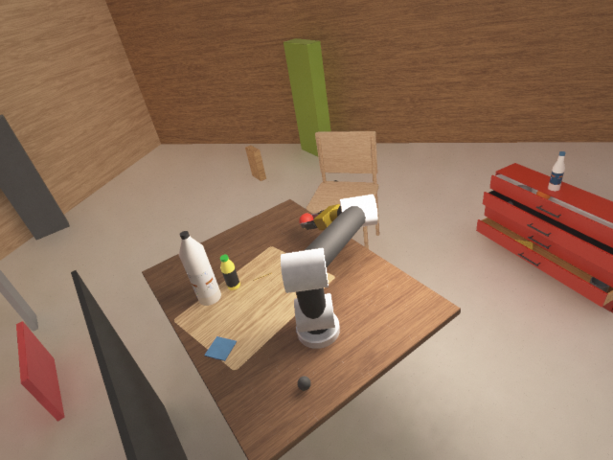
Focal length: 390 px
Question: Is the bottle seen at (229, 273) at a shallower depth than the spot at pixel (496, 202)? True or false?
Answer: True.

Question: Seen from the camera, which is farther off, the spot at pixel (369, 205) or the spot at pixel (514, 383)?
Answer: The spot at pixel (514, 383).

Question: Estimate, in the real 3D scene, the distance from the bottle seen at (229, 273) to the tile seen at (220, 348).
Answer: 1 foot.

